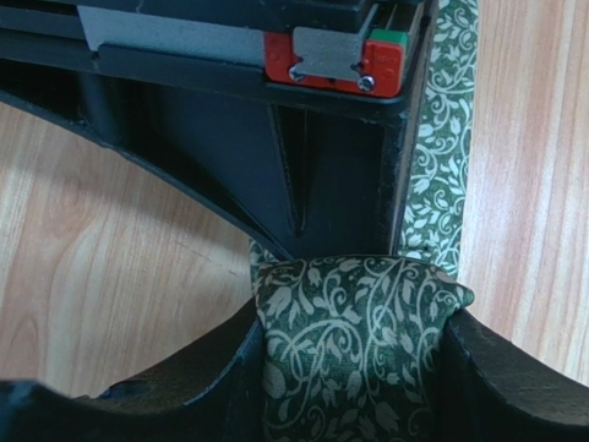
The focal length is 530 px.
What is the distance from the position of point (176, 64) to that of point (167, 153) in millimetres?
38

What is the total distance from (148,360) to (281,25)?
0.378 feet

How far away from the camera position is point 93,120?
0.361ft

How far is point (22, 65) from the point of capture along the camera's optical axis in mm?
110

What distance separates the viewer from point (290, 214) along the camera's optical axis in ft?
0.405

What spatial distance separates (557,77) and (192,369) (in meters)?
0.155

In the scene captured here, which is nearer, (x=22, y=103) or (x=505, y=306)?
(x=22, y=103)

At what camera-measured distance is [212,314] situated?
160 mm

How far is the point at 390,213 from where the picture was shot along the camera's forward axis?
0.111 metres

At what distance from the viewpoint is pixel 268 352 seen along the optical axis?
0.102m

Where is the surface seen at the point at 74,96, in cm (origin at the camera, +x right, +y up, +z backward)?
(-4.3, 2.5, -11.1)

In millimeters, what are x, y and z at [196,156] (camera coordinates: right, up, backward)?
(-21, 14, -121)

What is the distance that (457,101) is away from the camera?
0.143 metres

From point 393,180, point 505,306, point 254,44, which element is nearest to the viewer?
point 254,44

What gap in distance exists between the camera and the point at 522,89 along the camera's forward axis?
0.562ft

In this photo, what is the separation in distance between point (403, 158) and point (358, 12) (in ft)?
0.120

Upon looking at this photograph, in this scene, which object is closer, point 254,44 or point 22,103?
point 254,44

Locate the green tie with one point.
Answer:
(349, 418)
